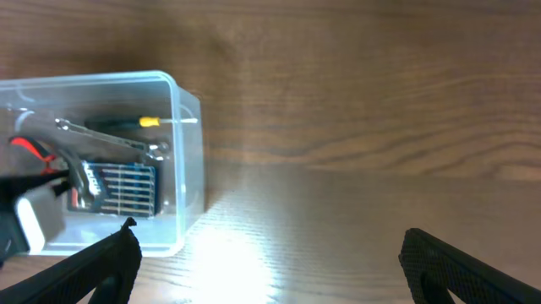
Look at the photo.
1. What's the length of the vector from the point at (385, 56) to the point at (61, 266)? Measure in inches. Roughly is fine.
about 14 inches
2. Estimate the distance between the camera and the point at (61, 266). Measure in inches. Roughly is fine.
about 3 inches
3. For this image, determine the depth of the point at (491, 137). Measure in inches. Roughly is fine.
about 13 inches
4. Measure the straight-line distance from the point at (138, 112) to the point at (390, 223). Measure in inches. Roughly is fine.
about 14 inches
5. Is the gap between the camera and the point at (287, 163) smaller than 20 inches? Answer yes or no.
yes
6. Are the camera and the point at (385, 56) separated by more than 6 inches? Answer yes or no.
yes
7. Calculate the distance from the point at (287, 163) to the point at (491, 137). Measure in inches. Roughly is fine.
about 10 inches
